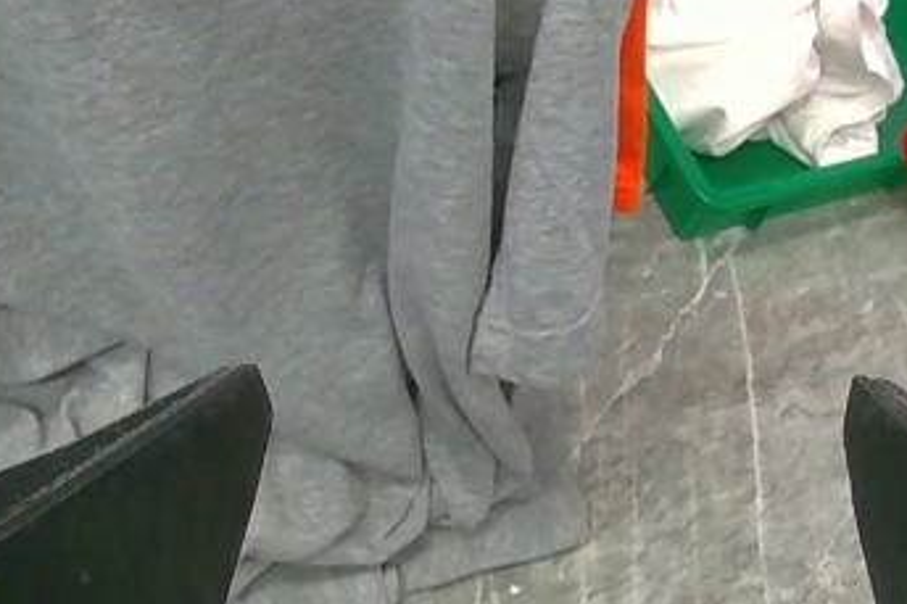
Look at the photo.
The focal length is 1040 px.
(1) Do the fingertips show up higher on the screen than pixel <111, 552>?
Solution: yes
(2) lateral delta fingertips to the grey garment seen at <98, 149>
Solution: left 14.1cm
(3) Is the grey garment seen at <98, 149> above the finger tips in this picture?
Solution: yes
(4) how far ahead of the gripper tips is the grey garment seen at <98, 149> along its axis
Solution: 13.7cm
